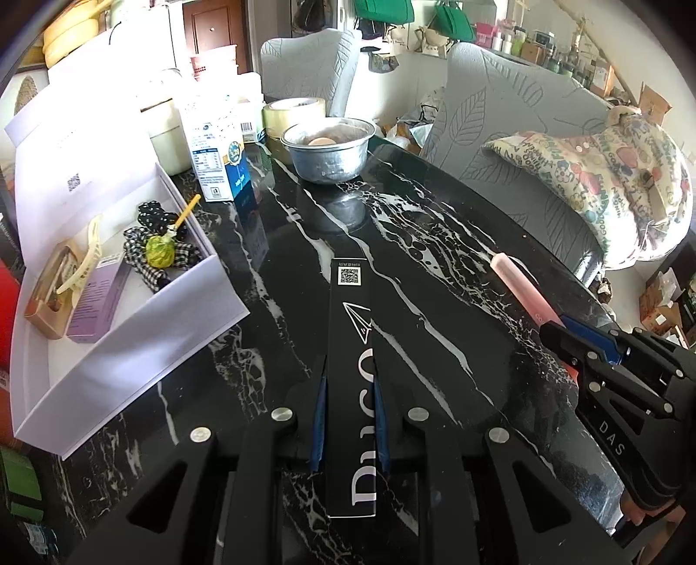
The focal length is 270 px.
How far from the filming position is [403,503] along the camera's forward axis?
0.349 feet

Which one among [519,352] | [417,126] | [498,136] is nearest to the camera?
[519,352]

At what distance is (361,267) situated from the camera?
0.430 ft

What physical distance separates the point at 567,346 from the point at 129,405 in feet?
0.942

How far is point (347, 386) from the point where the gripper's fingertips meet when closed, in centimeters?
3.0

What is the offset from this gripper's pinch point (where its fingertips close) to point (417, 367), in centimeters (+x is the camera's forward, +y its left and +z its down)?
(2.3, -4.3, 1.0)

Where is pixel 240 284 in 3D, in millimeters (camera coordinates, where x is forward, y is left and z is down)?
(189, 79, -7)

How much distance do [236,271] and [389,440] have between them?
0.171 m

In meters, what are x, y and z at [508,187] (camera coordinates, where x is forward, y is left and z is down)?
(0.360, -0.270, -0.178)

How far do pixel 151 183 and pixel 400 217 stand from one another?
0.283 meters

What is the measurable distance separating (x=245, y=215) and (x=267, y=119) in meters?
0.229

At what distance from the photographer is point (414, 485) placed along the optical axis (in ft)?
0.368

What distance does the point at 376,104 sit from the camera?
172.2cm

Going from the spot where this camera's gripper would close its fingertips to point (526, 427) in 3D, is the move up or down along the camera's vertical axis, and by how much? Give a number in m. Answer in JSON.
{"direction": "down", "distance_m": 0.050}

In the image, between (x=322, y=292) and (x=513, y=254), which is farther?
(x=513, y=254)

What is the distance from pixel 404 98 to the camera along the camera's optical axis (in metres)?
1.743

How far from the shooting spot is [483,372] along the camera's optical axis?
15.0cm

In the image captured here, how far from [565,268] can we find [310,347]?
0.861 ft

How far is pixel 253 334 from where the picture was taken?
165 mm

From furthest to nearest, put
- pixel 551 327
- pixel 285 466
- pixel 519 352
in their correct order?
pixel 519 352
pixel 551 327
pixel 285 466

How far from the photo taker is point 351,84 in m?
0.443

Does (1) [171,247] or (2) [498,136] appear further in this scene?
(2) [498,136]

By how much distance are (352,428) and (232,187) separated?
0.253 metres

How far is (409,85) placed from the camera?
1653 millimetres

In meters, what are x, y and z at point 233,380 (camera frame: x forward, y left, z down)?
(0.146, 0.069, 0.053)

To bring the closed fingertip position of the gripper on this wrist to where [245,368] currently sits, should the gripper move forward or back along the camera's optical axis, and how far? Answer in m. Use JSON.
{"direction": "forward", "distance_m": 0.020}

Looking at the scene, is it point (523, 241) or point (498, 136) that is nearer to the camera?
point (523, 241)
